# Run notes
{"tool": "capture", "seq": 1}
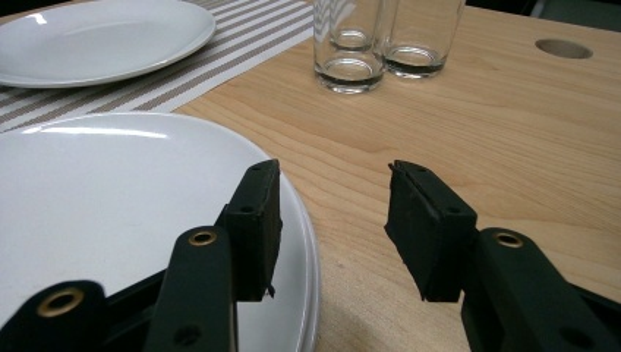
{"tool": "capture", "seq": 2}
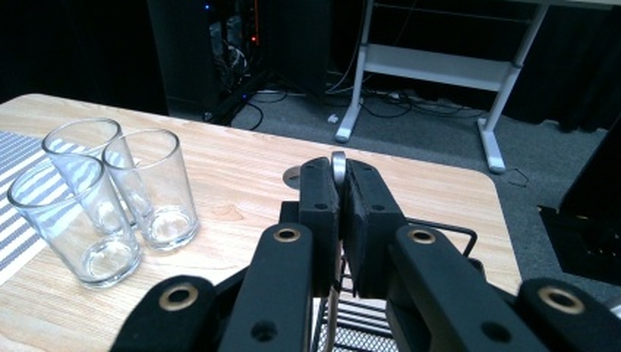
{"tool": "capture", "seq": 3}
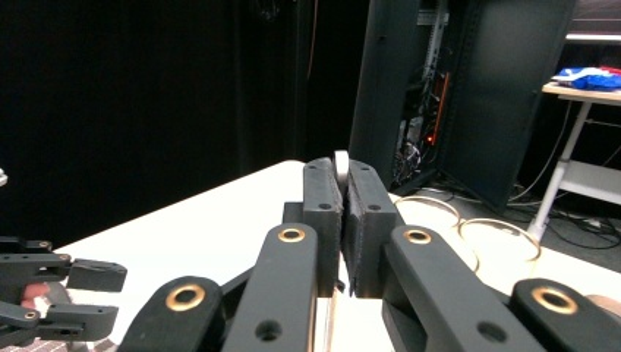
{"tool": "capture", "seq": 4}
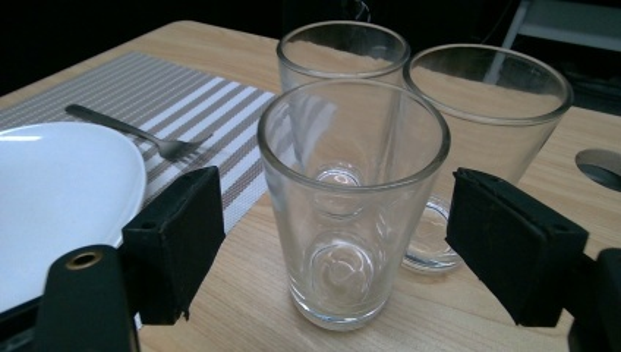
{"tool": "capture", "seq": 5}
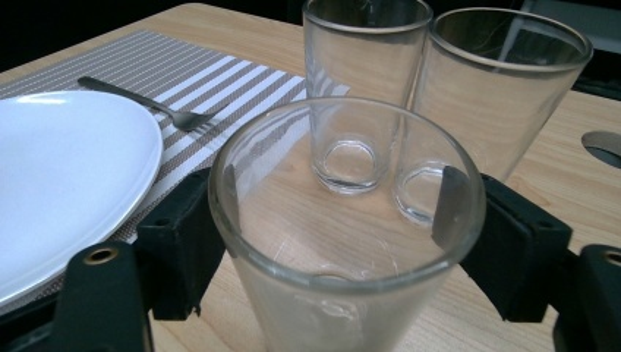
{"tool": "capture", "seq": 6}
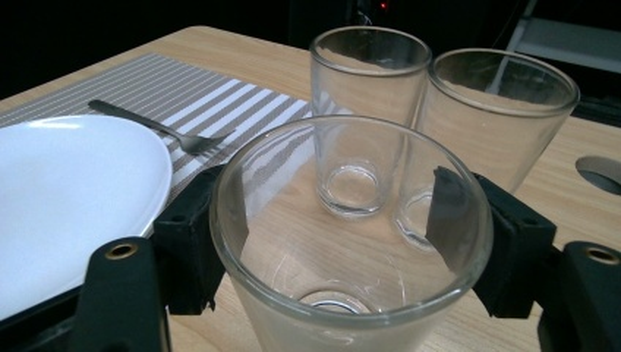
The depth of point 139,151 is 10.0 inches.
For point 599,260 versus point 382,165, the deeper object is point 382,165.
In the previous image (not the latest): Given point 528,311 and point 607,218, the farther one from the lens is point 607,218.
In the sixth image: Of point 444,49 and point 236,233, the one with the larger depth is point 444,49.
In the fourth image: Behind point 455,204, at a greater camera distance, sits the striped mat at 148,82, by 10.1 inches.
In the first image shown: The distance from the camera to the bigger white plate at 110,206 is 6.3 inches.
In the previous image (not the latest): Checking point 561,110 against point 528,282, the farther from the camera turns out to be point 561,110.
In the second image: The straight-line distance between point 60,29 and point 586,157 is 96.9 inches.
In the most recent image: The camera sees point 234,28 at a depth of 52.6 inches.
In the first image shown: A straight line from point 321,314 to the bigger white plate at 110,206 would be 4.6 inches long.
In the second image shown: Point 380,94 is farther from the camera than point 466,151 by 18.2 inches.
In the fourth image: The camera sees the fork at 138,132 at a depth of 11.0 inches.
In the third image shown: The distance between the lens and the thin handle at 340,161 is 4.3 inches.
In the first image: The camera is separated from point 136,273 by 5.3 inches.
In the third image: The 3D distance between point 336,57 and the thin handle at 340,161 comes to 53.5 inches.
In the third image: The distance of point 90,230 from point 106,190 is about 6.2 inches.
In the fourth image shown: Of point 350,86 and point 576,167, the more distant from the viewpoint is point 576,167.
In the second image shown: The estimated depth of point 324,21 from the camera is 57.1 inches.
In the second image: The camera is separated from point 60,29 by 47.9 inches.
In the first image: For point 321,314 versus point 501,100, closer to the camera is point 321,314.
